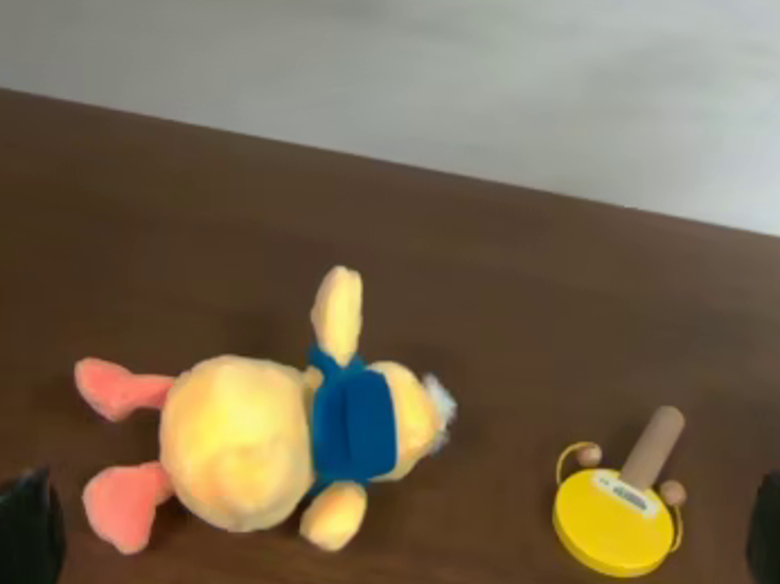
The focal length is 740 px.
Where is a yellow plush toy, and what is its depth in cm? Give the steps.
Location: (280, 434)
Edges: (84, 500), (417, 379)
Size in the image = √((417 - 84)² + (500 - 379)²) = 354 px
Physical size ≈ 13.9 cm
Distance = focal length · physical size / size in the image = 740 · 13.9 / 354 = 29.1 cm
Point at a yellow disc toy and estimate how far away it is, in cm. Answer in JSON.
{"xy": [616, 524], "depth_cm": 31.0}
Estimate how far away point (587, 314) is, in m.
0.467
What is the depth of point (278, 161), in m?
0.611
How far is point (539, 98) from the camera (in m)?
0.593
